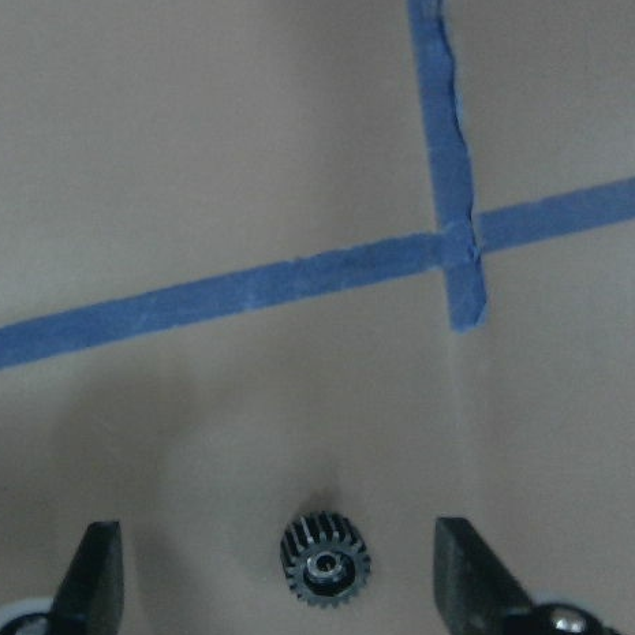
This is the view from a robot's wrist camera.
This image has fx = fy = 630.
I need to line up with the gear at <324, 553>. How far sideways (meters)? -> 0.012 m to the right
